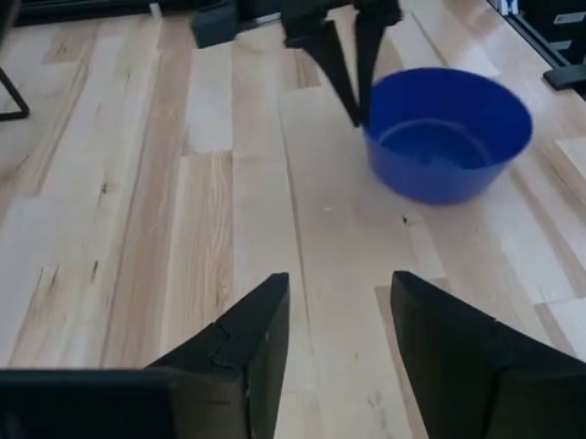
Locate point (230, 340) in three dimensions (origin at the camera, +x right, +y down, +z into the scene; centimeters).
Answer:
(-1.1, 2.1, 6.7)

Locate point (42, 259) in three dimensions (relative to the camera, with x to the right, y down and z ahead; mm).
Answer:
(-178, 28, 285)

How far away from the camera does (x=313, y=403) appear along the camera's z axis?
20.9cm

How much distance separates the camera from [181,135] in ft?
1.194

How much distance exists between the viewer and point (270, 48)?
1.494ft

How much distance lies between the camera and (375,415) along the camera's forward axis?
0.203m

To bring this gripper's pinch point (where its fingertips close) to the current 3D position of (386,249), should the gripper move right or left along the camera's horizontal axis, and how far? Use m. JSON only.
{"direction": "right", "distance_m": 0.050}

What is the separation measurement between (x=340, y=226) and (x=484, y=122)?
0.489ft

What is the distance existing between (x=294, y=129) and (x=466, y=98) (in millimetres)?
147

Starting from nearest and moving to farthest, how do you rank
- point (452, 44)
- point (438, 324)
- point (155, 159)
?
point (438, 324) < point (155, 159) < point (452, 44)

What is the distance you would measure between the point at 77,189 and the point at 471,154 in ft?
1.057

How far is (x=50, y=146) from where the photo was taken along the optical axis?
0.367m

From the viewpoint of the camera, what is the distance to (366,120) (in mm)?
293

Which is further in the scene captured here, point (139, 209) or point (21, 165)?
point (21, 165)

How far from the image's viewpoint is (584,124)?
335mm

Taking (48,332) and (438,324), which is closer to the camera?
(438,324)

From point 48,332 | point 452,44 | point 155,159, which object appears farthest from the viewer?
point 452,44

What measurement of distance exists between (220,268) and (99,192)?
13.3 cm

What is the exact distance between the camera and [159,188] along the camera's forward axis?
322 millimetres

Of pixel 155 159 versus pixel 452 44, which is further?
pixel 452 44

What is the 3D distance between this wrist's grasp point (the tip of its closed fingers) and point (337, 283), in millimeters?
148

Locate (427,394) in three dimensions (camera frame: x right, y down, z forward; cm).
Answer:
(2.9, 3.7, 8.2)

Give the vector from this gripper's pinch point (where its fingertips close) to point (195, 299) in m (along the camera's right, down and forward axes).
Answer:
(-0.076, 0.031, 0.146)

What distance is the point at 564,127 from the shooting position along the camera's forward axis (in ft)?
1.097

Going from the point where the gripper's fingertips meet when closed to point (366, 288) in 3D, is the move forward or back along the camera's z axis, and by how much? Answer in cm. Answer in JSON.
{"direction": "forward", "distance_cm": 14.2}

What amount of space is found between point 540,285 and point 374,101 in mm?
182

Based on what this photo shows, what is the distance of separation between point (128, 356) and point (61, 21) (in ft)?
1.657
